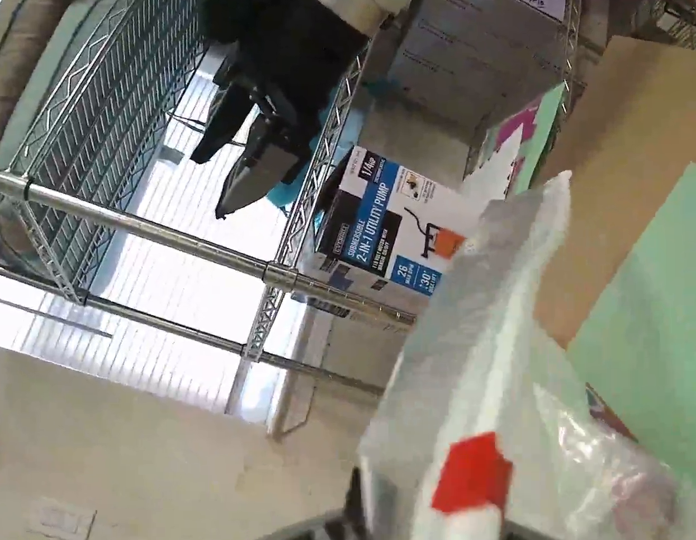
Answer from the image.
depth at the spot at (356, 231)	87.6 cm
true distance the spot at (688, 35) to the spot at (356, 231)	138.7 cm
the spot at (369, 215) range from camera	89.2 cm
viewer distance to the spot at (590, 148)	43.1 cm
3D distance between the spot at (146, 375) and the spot at (369, 215)	65.4 cm
distance camera to the spot at (146, 375)	120.0 cm
